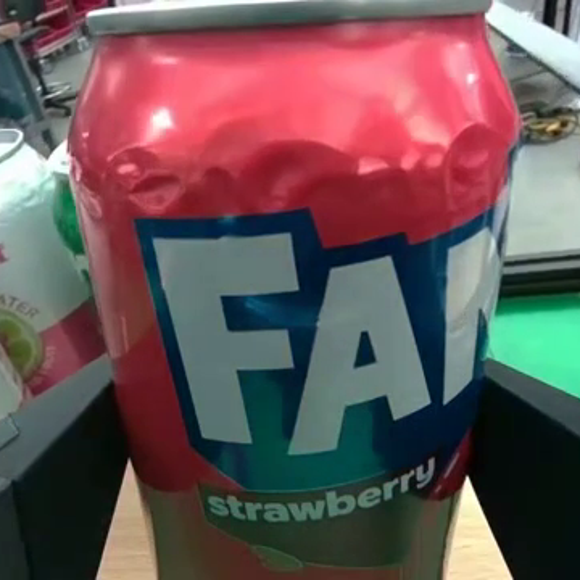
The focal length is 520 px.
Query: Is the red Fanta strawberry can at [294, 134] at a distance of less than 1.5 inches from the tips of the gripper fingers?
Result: no
